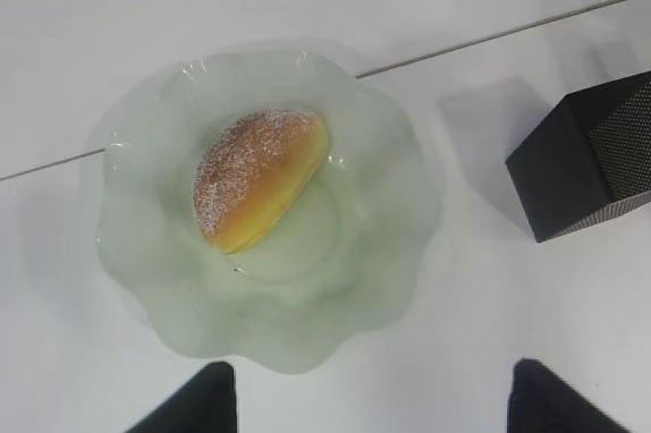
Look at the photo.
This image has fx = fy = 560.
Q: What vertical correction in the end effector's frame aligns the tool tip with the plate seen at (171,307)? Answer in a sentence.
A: It's 8.7 cm down.
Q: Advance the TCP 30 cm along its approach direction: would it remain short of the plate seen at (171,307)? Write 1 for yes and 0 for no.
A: 0
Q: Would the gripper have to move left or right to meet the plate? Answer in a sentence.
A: The answer is left.
